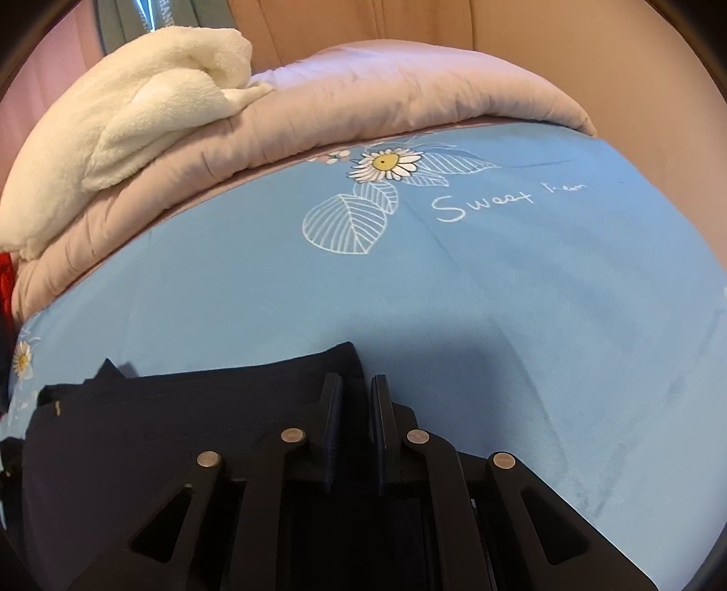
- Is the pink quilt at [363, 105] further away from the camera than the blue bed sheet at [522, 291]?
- yes
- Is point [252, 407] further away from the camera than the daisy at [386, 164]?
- no
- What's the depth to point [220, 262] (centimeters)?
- 18.2 centimeters
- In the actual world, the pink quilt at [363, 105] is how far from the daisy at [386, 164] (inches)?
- 3.5 inches
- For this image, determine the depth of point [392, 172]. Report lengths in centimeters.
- 21.2 centimeters
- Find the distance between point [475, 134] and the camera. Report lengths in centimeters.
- 24.5 centimeters
